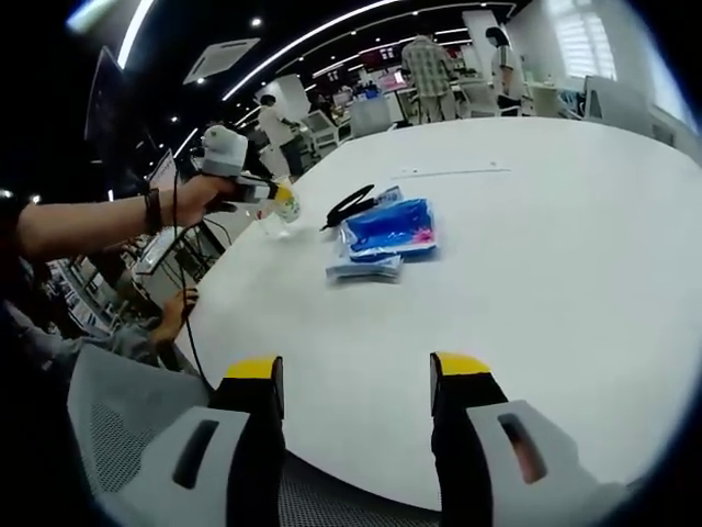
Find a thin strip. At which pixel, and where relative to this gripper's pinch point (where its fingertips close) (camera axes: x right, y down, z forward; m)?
(455,170), offset (0.219, -0.258, 0.342)

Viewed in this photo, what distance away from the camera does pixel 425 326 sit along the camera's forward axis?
0.765 feet

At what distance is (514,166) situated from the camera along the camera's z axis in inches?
15.84

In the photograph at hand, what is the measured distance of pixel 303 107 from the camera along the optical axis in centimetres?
459.8

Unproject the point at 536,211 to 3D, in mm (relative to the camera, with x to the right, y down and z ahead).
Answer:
(291, -77, 283)

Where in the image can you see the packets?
(385, 233)

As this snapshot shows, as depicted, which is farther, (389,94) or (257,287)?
(389,94)

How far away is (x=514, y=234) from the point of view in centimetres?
27.2

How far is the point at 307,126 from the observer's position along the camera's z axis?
278.7 centimetres

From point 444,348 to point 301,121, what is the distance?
11.094 feet

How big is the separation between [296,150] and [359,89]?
1.409 m

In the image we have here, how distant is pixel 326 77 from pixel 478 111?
91.48 inches

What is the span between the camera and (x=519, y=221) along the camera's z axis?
28.5 cm

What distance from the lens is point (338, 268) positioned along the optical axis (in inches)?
12.95

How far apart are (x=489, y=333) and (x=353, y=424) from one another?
159 mm

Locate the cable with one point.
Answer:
(351,203)

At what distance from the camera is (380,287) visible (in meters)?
0.302

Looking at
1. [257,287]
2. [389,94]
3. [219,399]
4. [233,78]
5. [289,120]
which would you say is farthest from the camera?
[233,78]

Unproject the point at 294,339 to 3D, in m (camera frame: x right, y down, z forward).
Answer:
(-0.080, 0.106, 0.285)

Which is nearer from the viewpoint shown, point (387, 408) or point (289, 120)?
point (387, 408)
